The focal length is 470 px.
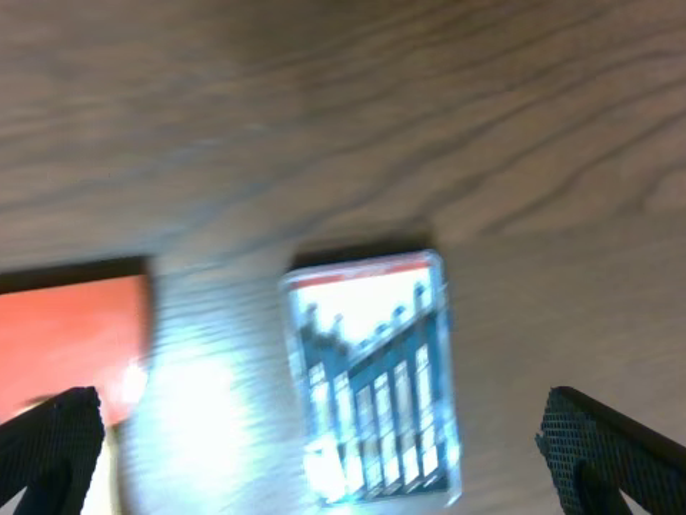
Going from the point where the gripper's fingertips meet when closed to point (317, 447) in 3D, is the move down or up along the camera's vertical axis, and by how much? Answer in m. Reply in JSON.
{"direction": "down", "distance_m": 0.063}

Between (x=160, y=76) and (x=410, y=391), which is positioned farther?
(x=410, y=391)

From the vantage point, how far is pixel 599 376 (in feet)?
0.802

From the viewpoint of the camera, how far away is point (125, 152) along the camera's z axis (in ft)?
0.648

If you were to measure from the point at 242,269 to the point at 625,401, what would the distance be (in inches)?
8.24

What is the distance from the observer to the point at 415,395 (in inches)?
9.20

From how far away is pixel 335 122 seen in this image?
0.202m

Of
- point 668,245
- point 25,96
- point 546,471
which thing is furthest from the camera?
point 546,471

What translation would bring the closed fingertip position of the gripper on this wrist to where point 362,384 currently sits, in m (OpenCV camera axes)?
(0.015, 0.028, 0.135)

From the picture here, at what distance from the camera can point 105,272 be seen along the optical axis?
0.210 metres

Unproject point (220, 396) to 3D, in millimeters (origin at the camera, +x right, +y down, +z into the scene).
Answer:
(-62, 70, 230)

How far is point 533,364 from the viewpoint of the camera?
0.786 ft

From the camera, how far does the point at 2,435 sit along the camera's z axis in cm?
7.0

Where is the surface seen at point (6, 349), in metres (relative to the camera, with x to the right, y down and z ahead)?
(-0.153, 0.042, 0.201)

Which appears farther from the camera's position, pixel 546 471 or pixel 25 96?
pixel 546 471

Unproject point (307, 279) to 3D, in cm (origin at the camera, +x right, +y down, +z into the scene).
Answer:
(-1.7, 1.0, 21.5)

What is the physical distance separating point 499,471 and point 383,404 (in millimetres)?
79

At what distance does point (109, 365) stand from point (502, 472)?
20.9 cm

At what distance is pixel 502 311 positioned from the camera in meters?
0.231

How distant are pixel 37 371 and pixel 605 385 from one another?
279 mm

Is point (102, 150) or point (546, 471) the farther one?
point (546, 471)

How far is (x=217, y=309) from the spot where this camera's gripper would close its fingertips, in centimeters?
13.6

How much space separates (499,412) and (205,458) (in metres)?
0.155

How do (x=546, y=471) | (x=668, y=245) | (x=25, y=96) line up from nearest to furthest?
1. (x=25, y=96)
2. (x=668, y=245)
3. (x=546, y=471)

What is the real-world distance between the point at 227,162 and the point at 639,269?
0.202 metres

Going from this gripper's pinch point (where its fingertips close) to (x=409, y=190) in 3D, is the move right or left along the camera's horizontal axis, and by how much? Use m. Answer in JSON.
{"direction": "right", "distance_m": 0.035}

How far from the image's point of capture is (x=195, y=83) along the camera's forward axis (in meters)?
0.193
